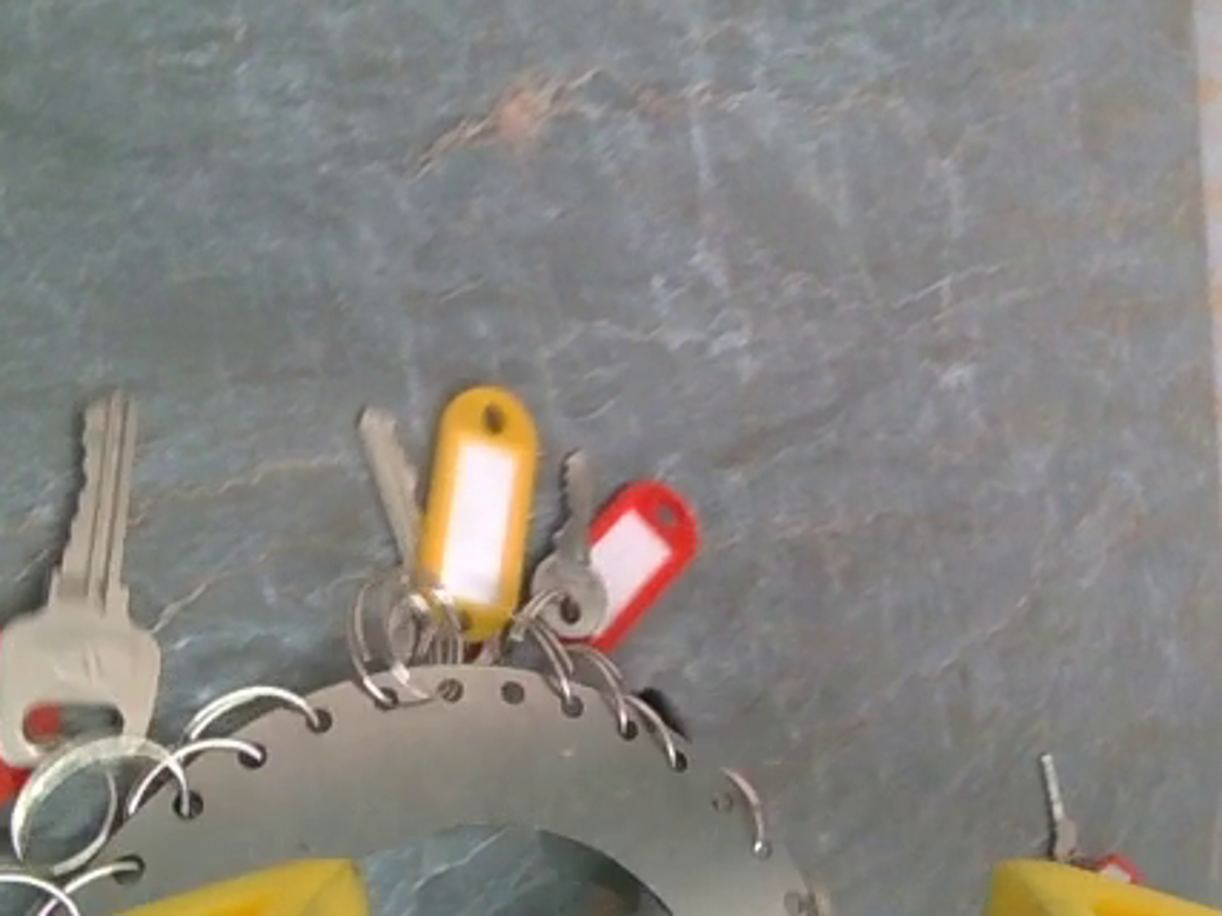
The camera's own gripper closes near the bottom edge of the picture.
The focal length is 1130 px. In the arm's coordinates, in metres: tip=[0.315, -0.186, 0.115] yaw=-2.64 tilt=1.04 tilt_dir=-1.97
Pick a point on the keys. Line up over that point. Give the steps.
Keys: pixel (87, 579)
Where the gripper would land: (86, 798)
Offset right in the picture ≈ -0.002 m
Offset up in the picture ≈ 0.030 m
Picture right, in the arm's axes = (cos(yaw), sin(yaw)) = (cos(-2.64), sin(-2.64)) = (-0.877, -0.481)
Picture up, in the arm's axes = (-sin(yaw), cos(yaw)) = (0.481, -0.877)
Move = offset right × picture right + offset up × picture up = -0.002 × (-0.877, -0.481) + 0.030 × (0.481, -0.877) = (0.016, -0.025) m
Goal = tip + move = (0.315, -0.186) + (0.016, -0.025) = (0.331, -0.211) m
Length of the move = √(0.016² + (-0.025)²) = 0.030 m
Lined up before moving (within 0.02 m)? 0.030 ≥ 0.02, so no
